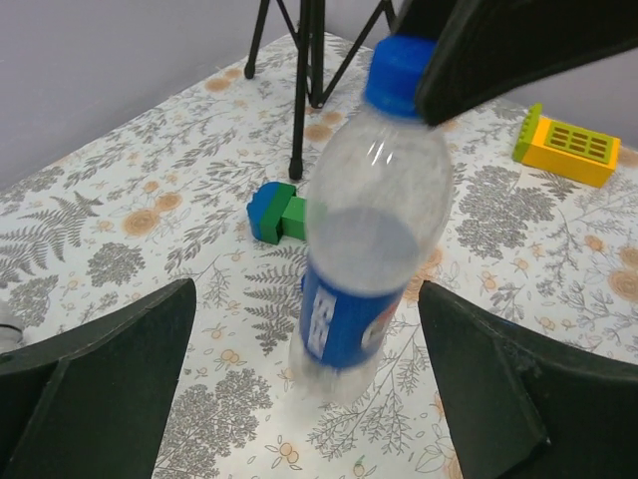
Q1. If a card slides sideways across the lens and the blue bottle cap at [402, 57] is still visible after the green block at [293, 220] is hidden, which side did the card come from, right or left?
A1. left

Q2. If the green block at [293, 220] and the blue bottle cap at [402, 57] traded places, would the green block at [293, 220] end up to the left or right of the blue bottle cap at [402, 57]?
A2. right

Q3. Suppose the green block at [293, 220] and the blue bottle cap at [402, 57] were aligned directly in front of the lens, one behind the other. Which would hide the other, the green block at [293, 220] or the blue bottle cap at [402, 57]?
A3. the blue bottle cap

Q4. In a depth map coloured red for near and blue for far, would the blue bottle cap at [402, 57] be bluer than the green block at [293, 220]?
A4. no

